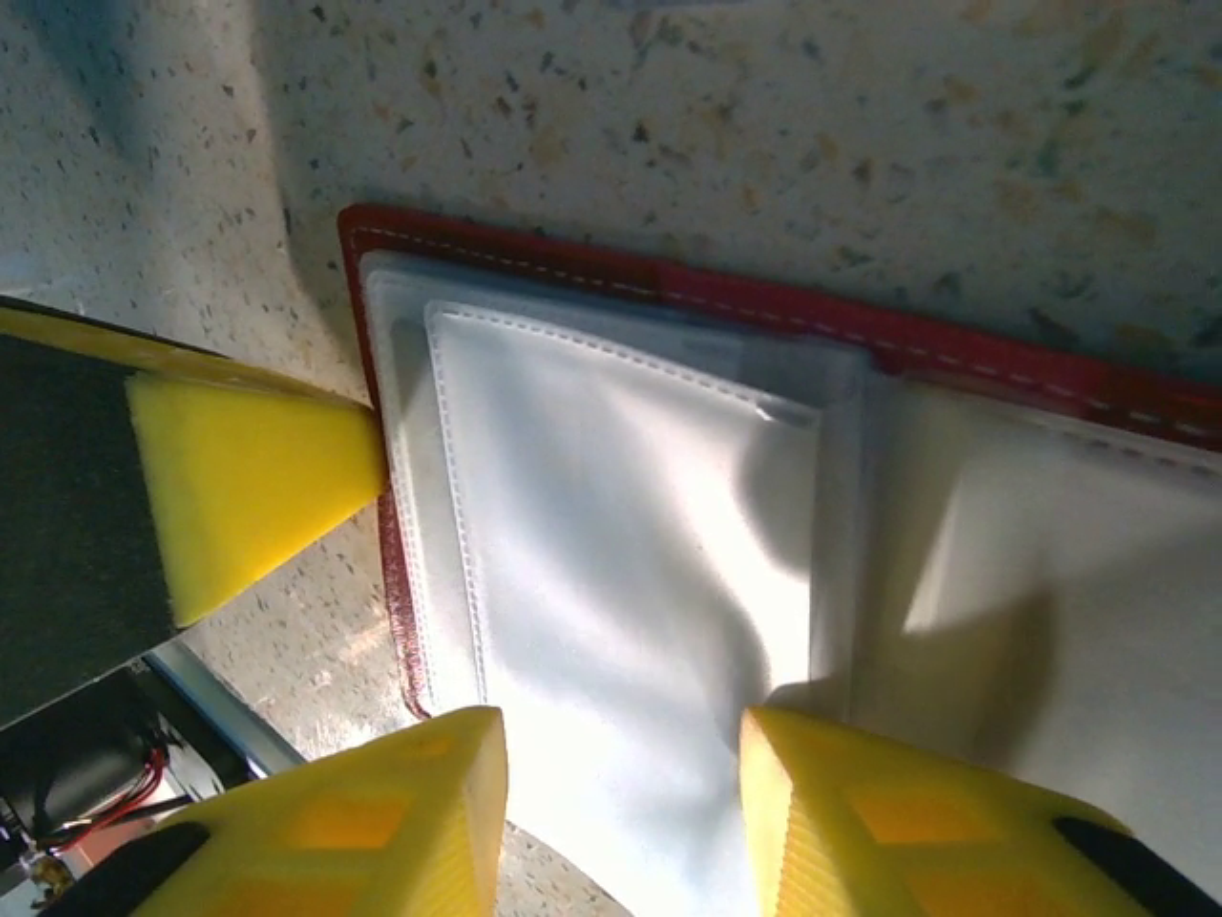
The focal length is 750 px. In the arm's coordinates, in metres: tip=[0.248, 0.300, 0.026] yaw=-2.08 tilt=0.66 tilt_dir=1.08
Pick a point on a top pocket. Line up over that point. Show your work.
Top pocket: at (611, 516)
Spot straight below the gripper: (679, 689)
Error right in the image ≈ -0.010 m
Error up in the image ≈ 0.023 m
Image right, in the arm's axes = (cos(yaw), sin(yaw)) = (cos(-2.08), sin(-2.08)) = (-0.487, -0.873)
Image up, in the arm's axes = (-sin(yaw), cos(yaw)) = (0.873, -0.487)
Move = error right × image right + error up × image up = -0.010 × (-0.487, -0.873) + 0.023 × (0.873, -0.487) = (0.025, -0.002) m
New position = tip + move = (0.248, 0.300) + (0.025, -0.002) = (0.273, 0.298) m
Distance to move = √(0.025² + (-0.002)²) = 0.025 m
Lined up before moving (within 0.02 m)? 0.025 ≥ 0.02, so no
